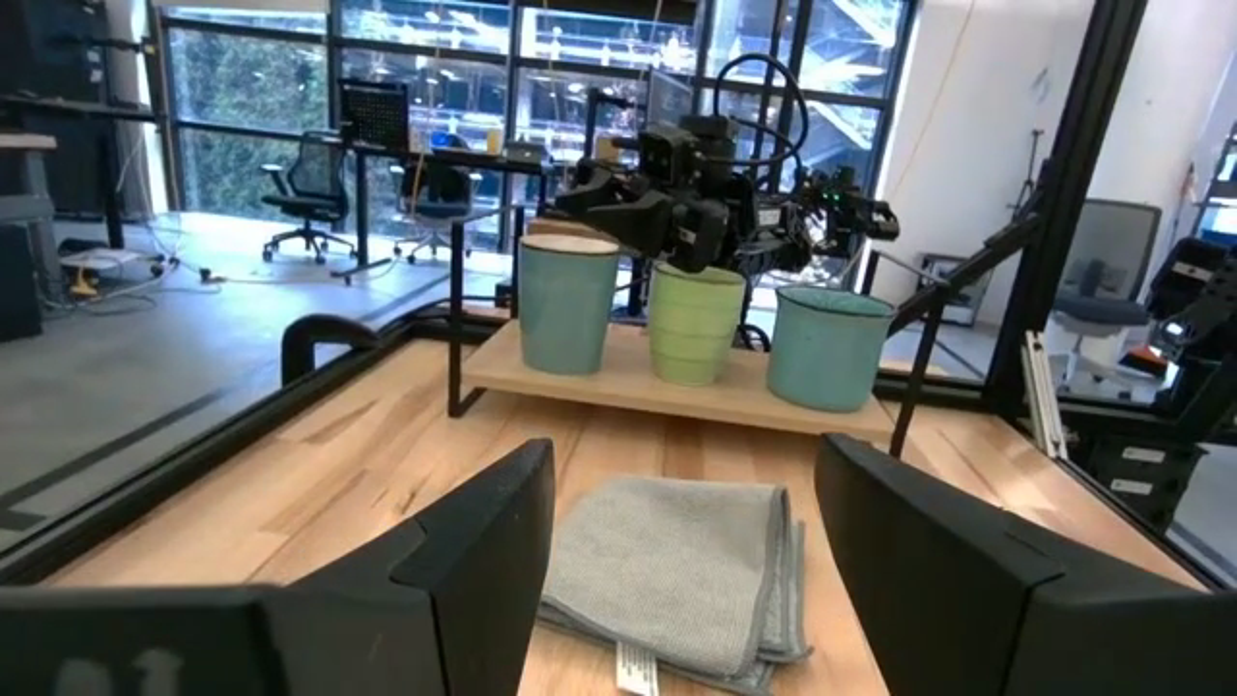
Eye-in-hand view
Tell me if the teal-blue mug at <569, 263> is wider than 0.05 meters.
Answer:
yes
Which is closer: the teal-blue mug at <569, 263>, the cloth at <677, 561>?
Answer:
the cloth
How long is the teal-blue mug at <569, 263>, measured along its longest visible side? Roughly is fine.
Answer:
around 0.13 meters
